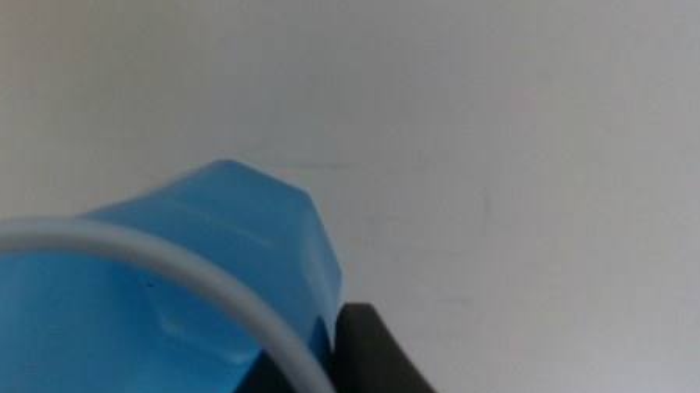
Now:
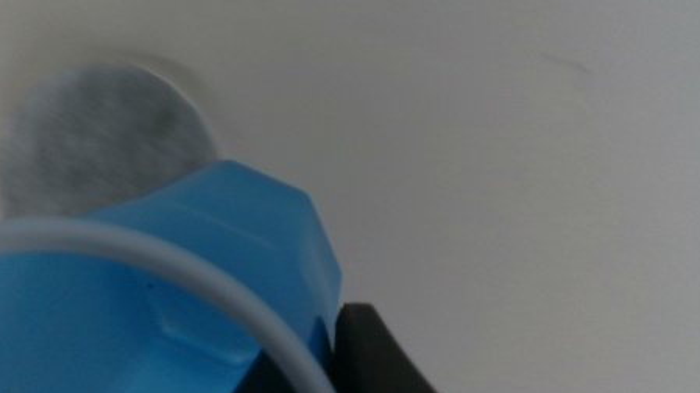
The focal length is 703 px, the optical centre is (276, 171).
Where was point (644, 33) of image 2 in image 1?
out of view
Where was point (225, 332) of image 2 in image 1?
moved
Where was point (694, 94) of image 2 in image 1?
out of view
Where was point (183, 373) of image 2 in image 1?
moved
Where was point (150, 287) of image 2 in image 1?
moved
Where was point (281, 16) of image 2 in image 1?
out of view
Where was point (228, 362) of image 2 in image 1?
moved
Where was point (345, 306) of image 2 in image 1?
on the gripper
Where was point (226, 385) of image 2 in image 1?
moved
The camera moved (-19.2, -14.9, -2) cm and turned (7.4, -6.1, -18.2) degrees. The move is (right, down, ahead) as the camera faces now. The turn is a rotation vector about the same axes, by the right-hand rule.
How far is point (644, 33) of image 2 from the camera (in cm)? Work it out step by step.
Same point in image 1: out of view, so can't triangulate
Depth by eye ≈ 22.9 cm
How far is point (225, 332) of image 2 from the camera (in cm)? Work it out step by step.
Same point in image 1: it moved, so can't triangulate
Depth by eye ≈ 15.5 cm
